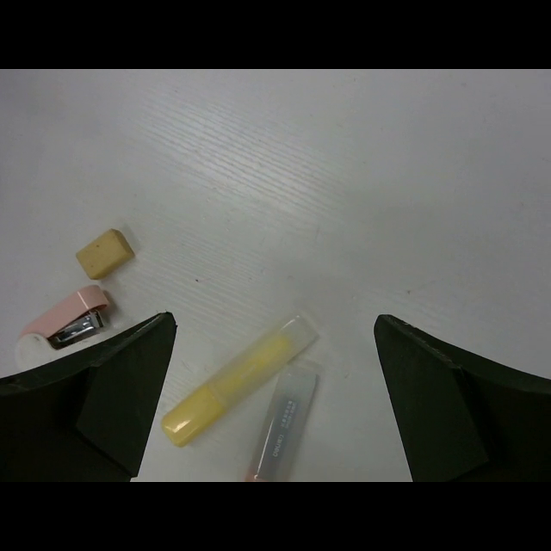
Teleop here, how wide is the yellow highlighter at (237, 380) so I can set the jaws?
Roughly 2.5 centimetres
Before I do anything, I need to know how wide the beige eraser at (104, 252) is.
Roughly 2.4 centimetres
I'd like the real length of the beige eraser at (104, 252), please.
Roughly 3.5 centimetres
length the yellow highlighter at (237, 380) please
Roughly 11.5 centimetres
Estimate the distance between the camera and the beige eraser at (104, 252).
Roughly 22.9 centimetres
